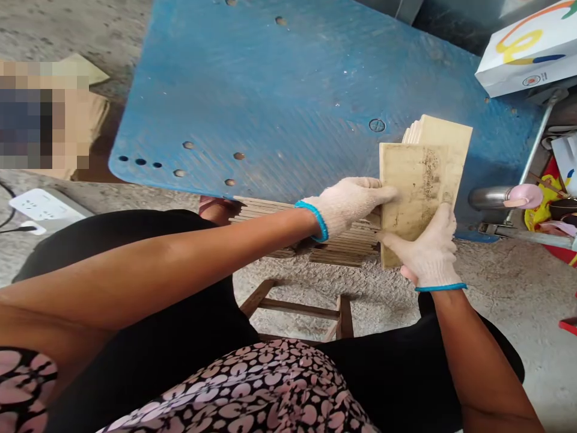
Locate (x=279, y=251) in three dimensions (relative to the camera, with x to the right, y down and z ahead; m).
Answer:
(-0.014, 0.090, 0.436)

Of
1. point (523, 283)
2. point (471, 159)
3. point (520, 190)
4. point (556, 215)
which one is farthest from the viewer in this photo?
point (523, 283)

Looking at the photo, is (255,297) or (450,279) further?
(255,297)

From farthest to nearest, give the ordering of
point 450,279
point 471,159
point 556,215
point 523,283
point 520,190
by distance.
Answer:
point 523,283 > point 556,215 > point 471,159 > point 520,190 > point 450,279

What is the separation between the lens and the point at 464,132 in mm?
284

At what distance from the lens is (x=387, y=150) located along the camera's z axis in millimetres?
222

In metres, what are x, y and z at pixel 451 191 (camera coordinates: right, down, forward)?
(0.297, -0.062, 0.304)

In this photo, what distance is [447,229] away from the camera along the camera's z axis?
230mm

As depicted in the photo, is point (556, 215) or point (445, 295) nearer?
point (445, 295)

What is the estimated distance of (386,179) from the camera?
0.236 m

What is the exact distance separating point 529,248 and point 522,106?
0.695 m

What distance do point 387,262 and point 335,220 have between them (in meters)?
0.160

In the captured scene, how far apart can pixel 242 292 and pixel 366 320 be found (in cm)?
42.3

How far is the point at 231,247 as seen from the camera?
0.670ft

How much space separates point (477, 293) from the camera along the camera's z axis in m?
0.588

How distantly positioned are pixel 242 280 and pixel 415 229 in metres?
0.590

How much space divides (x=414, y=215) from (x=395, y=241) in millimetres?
64

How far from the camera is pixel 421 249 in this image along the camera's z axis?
22.5cm

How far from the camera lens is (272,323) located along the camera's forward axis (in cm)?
72.2

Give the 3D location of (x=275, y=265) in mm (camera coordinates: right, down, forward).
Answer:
(-33, 196, 691)

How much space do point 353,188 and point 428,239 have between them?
0.139 metres

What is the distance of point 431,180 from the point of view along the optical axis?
24.0 centimetres

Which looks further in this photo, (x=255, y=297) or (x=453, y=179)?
(x=255, y=297)
